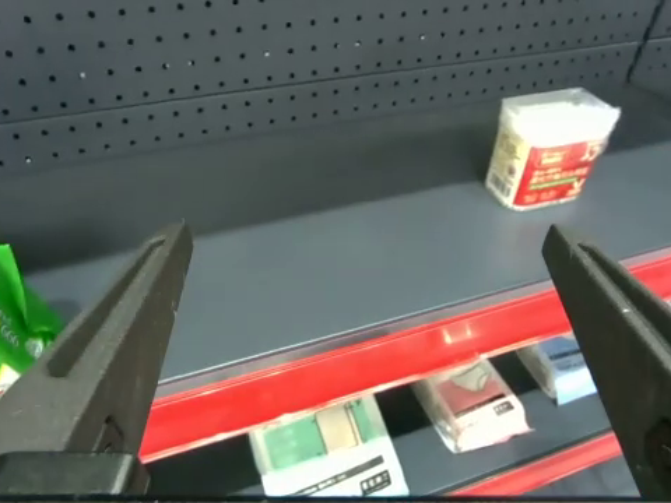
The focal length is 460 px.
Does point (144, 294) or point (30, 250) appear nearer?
point (144, 294)

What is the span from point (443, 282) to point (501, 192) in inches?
4.49

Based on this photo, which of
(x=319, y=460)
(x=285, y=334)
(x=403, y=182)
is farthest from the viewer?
(x=319, y=460)

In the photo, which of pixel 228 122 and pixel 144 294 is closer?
pixel 144 294

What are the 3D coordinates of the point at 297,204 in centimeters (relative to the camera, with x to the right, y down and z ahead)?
(-3.5, -4.2, 41.7)

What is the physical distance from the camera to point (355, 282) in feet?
1.138

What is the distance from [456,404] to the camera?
2.186 ft

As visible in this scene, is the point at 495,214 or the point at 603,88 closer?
the point at 495,214

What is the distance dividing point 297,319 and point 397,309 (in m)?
0.072

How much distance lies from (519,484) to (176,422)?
0.563 metres

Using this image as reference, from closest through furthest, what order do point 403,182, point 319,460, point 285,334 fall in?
point 285,334 < point 403,182 < point 319,460

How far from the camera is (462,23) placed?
51.3 centimetres

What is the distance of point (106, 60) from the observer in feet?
1.396

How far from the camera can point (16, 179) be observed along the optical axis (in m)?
0.458

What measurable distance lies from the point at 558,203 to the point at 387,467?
1.345 feet

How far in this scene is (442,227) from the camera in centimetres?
39.0

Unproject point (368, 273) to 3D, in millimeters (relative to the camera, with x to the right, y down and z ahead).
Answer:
(25, 17, 354)

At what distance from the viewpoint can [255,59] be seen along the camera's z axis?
18.43 inches

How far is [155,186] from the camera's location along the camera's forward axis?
1.457 ft

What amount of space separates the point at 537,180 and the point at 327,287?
0.191 m

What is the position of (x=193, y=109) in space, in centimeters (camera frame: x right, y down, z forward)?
(-14.7, -14.6, 47.7)

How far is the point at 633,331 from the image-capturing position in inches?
3.55

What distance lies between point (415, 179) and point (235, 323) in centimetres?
22.5
